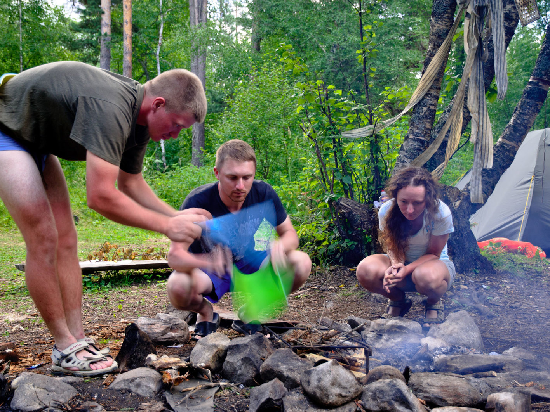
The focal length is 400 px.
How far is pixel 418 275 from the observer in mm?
2854

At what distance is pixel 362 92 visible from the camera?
15.6 meters

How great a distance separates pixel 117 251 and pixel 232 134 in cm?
541

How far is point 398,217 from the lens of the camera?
9.94ft

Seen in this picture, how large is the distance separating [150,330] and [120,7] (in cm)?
2116

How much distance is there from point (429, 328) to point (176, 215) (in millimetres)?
1930

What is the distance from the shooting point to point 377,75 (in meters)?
15.3

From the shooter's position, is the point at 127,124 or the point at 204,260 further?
the point at 204,260

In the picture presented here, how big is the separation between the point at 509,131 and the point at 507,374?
2.92 m

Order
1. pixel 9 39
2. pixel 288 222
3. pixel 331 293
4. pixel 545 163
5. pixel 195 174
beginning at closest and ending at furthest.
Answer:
pixel 288 222
pixel 331 293
pixel 545 163
pixel 195 174
pixel 9 39

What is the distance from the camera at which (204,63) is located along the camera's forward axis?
14932 mm

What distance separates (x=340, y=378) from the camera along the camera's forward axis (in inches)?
66.1

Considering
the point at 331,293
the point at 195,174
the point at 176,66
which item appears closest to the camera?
the point at 331,293

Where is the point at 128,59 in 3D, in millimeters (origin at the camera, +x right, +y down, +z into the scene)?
(-5117, -5125, 13867)

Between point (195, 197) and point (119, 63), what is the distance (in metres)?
22.2

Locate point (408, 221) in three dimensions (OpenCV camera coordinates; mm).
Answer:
(988, 114, 3025)

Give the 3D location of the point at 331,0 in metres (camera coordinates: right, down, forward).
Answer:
(2.30, -8.39, 16.53)

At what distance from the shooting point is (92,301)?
12.3ft

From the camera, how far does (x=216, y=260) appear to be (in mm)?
2675

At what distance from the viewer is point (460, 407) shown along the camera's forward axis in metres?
1.62

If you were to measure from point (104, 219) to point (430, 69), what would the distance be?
8.60m

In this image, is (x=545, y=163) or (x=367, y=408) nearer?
(x=367, y=408)

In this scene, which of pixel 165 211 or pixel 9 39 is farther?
pixel 9 39
